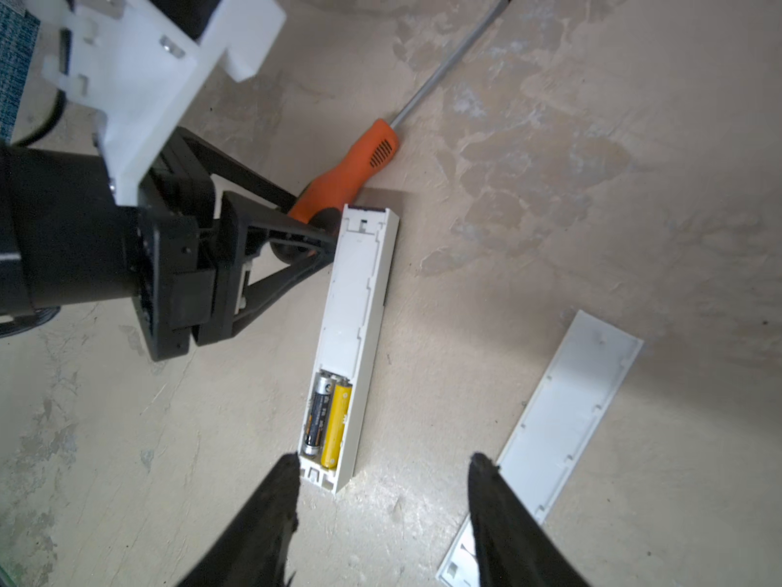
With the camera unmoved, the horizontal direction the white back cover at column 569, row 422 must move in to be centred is left.
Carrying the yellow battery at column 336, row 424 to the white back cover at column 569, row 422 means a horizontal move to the right in the frame.
